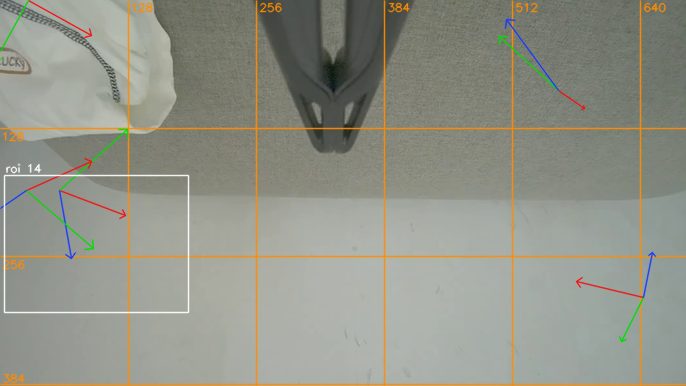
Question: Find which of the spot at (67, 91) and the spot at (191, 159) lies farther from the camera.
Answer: the spot at (191, 159)

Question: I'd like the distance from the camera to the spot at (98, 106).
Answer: ~224 millimetres

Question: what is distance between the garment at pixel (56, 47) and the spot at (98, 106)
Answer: ~56 millimetres

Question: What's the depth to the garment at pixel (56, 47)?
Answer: ~221 millimetres

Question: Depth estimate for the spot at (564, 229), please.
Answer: ~724 millimetres

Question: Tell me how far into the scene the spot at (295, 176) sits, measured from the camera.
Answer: ~447 millimetres

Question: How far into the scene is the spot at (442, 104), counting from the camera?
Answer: ~324 millimetres

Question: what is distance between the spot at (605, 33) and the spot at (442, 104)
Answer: ~142 millimetres

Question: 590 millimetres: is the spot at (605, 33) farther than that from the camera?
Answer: no

